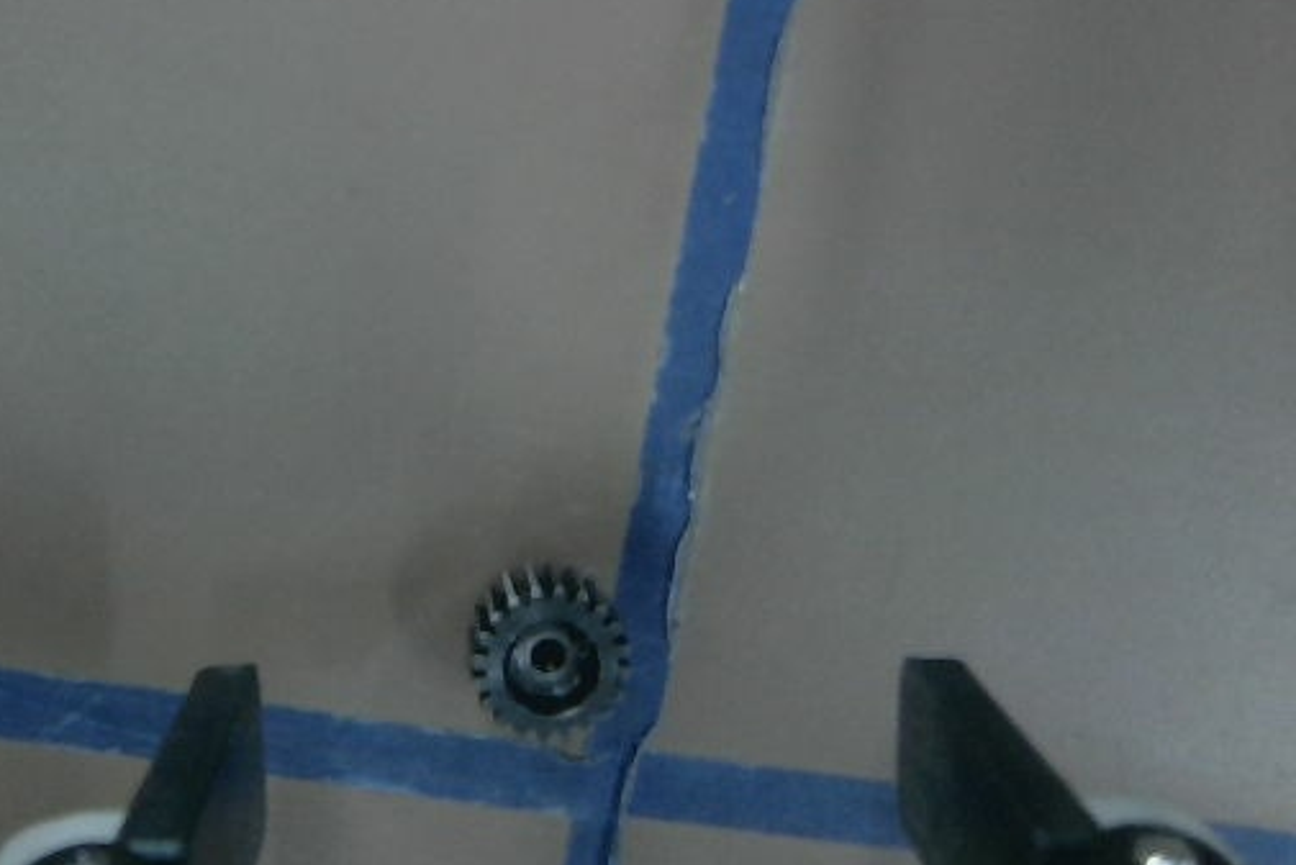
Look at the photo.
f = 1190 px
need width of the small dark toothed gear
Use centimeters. 2.2
